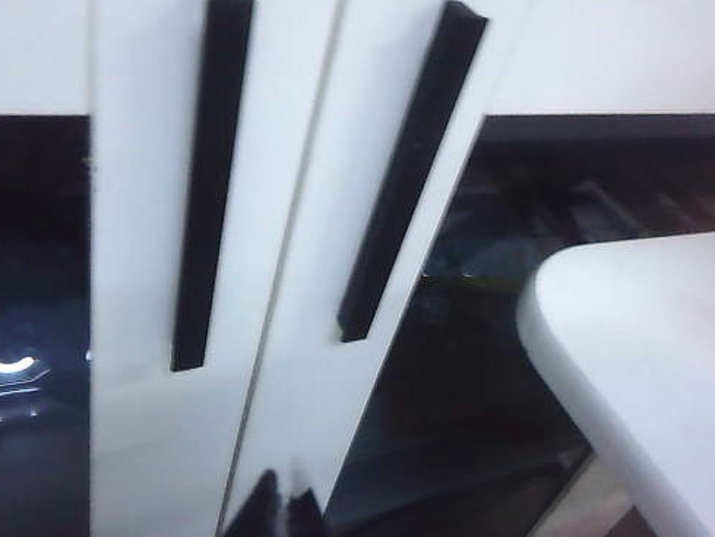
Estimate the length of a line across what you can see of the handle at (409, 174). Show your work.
Real size ≈ 1.5 cm
Edges: (387, 167), (424, 180)
Size in the image = sqrt((424 - 387)^2 + (180 - 167)^2) = 39 px
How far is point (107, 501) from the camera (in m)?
0.326
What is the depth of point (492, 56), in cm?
23.5
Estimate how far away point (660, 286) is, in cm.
25.8
